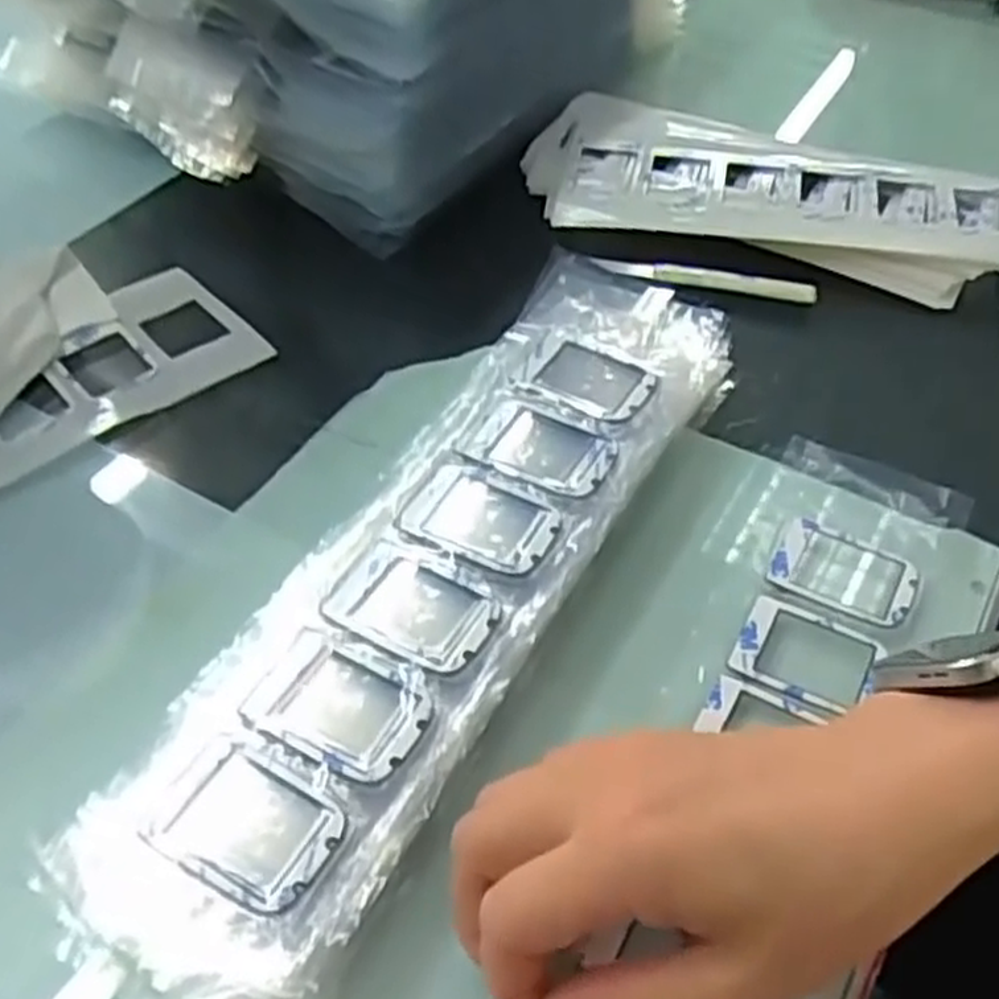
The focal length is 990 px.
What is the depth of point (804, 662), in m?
0.346
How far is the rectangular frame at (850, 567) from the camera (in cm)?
37.2
